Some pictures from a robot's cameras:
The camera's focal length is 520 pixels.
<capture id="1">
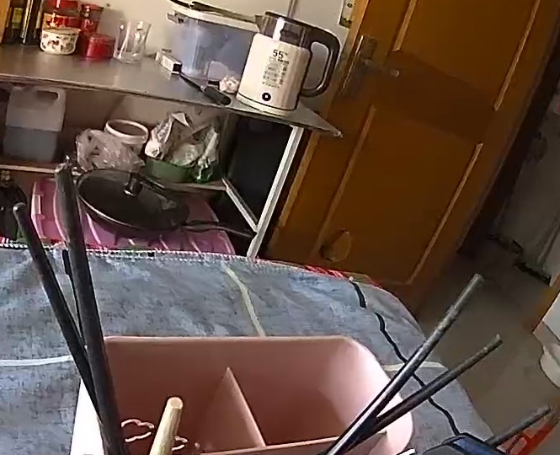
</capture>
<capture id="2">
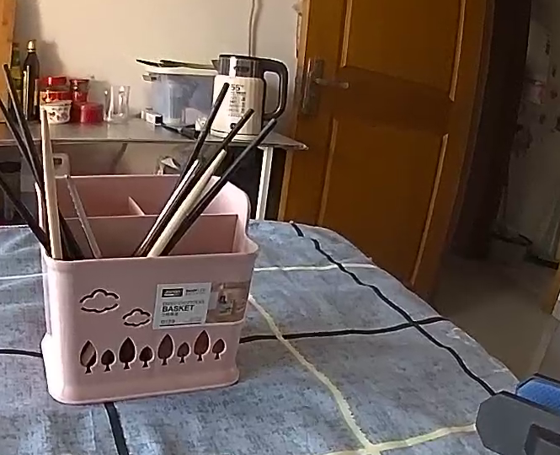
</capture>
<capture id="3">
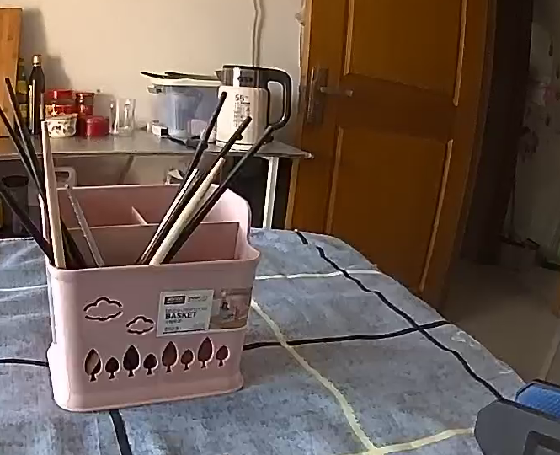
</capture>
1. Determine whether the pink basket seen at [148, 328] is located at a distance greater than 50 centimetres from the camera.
No
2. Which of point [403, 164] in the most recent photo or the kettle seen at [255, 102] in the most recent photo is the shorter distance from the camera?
kettle seen at [255, 102] in the most recent photo
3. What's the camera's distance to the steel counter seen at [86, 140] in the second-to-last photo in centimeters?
125
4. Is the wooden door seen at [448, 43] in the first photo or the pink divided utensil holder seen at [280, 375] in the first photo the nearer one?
pink divided utensil holder
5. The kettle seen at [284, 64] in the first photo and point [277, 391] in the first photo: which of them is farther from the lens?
kettle seen at [284, 64] in the first photo
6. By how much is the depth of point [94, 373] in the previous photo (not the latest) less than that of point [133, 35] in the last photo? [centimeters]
132
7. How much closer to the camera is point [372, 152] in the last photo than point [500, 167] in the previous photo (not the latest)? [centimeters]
152
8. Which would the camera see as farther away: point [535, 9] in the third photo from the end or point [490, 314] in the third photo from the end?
point [490, 314] in the third photo from the end
